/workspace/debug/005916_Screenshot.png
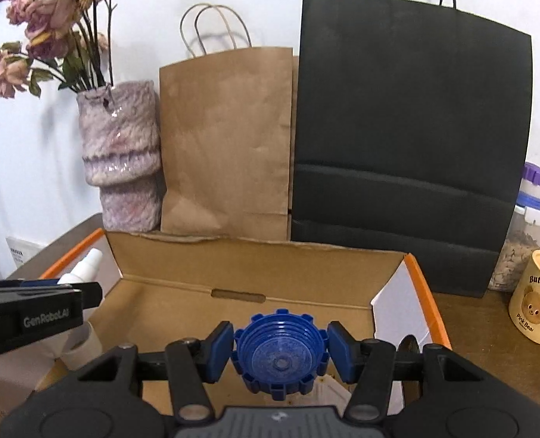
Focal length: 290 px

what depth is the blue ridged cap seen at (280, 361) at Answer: Maybe 123 mm.
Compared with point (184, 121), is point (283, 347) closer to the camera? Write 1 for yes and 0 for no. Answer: 1
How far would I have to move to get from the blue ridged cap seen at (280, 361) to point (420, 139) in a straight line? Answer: Close to 241 mm.
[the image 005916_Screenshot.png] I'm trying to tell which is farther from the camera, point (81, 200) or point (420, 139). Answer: Point (81, 200) sits farther back.
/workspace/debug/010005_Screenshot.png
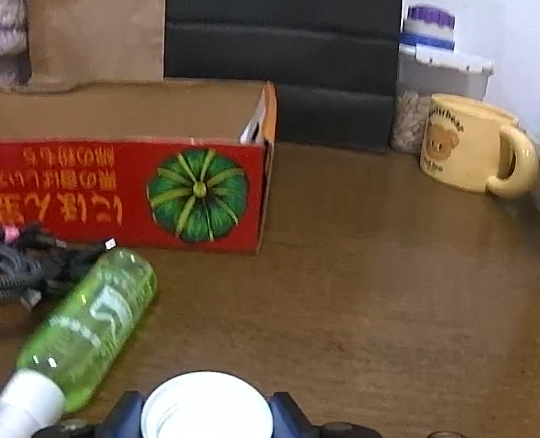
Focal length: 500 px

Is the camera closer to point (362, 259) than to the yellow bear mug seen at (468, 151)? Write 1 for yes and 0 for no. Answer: 1
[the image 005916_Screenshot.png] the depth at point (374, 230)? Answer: I'd estimate 298 mm.
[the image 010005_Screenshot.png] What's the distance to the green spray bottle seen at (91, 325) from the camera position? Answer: 184 mm from the camera.
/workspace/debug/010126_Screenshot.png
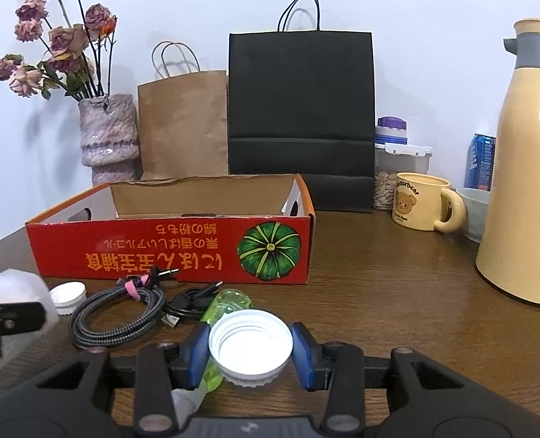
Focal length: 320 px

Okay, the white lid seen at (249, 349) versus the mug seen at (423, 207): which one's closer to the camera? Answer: The white lid is the nearer one.
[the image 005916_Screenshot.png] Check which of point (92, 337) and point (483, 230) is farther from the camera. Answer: Looks like point (483, 230).
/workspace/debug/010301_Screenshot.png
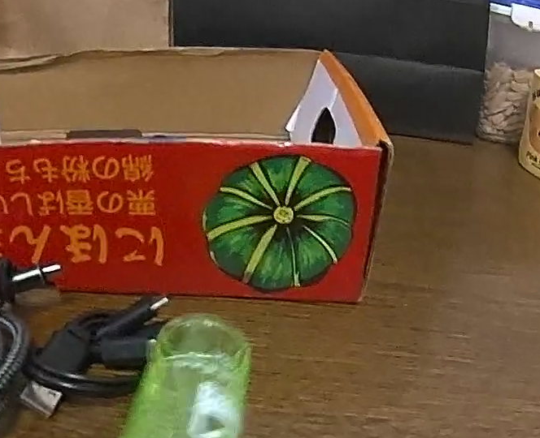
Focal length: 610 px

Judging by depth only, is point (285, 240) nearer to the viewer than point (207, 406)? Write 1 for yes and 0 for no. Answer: 0
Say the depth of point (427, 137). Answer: Maybe 491 mm.
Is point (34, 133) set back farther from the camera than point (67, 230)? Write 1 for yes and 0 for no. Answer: 1
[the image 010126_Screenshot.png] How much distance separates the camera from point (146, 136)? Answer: Estimated at 631 mm.
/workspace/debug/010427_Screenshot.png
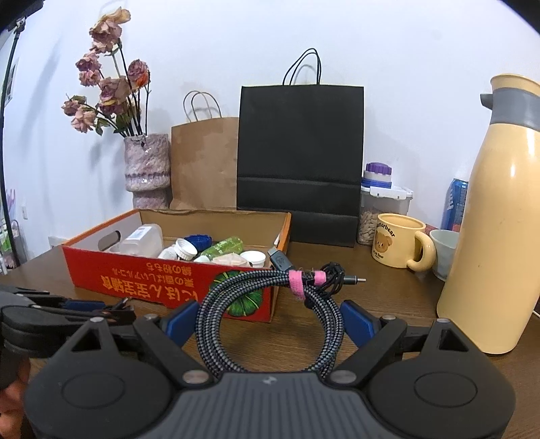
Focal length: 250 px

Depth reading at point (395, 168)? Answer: Close to 527 mm.
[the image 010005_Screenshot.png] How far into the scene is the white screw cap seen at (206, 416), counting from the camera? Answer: About 129 mm.
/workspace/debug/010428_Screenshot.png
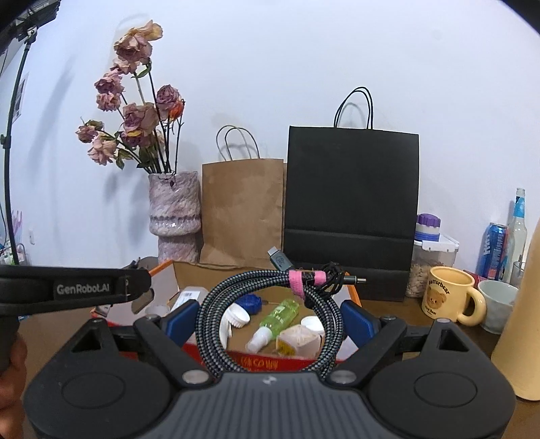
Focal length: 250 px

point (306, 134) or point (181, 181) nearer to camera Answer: Point (306, 134) is closest.
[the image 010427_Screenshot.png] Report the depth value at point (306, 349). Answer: Approximately 234 mm.
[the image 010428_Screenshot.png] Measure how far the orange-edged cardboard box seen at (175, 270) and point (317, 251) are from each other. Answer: It's about 276 mm.
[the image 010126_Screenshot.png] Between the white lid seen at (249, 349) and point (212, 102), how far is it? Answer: Around 549 mm, point to point.
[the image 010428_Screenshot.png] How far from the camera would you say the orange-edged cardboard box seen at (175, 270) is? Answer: That's 463 mm.
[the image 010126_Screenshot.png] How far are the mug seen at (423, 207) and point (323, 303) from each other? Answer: The distance is about 276 mm.
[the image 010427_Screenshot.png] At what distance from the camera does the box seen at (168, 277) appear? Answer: 265 mm, roughly.
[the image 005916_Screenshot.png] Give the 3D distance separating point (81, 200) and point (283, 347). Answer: Somewhere around 656 mm.
